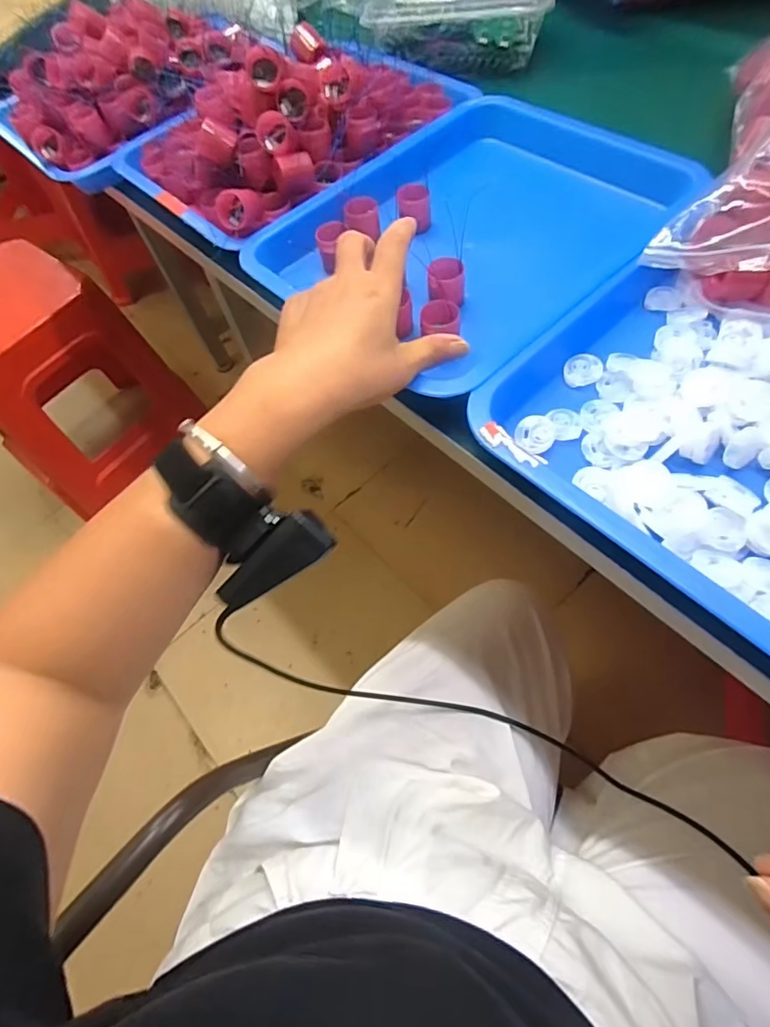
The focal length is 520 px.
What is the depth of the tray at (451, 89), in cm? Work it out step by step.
Endpoints: (112, 167), (478, 91)
Physical size ≈ 37.2 cm
Size in pixels = √((478 − 112)² + (167 − 91)²) = 374 px
Distance from the camera = focal length × physical size ÷ size in pixels = 520 × 37.2 ÷ 374 = 51.7 cm
